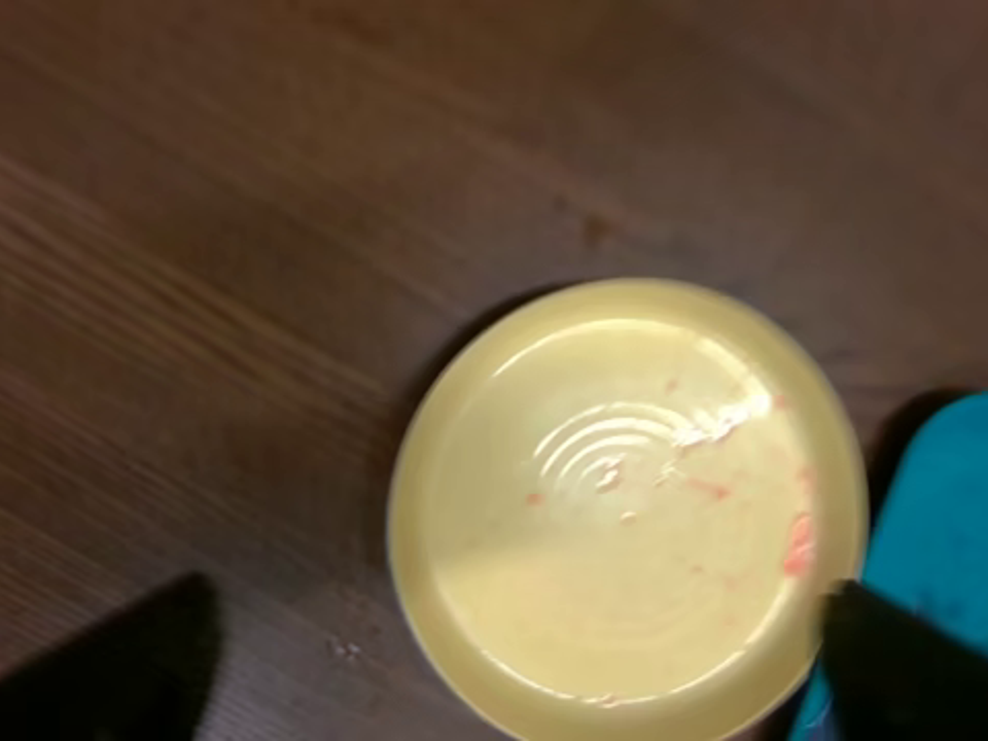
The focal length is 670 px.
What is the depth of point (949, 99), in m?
0.315
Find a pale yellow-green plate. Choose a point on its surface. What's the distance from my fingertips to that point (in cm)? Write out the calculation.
Where the fingertips would meet: pixel (517, 609), depth ≈ 9.5 cm
Pale yellow-green plate: pixel (628, 515), depth ≈ 27.4 cm
Forward = object depth − fingertip depth = 27.4 − 9.5 = 17.9 cm
Right of the fingertips ≈ 4.4 cm
Down from the fingertips ≈ 2.5 cm
Total distance = √(forward² + right² + down²) = √(17.9² + 4.4² + 2.5²) = 18.6 cm
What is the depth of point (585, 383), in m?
0.270
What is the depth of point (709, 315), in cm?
26.3
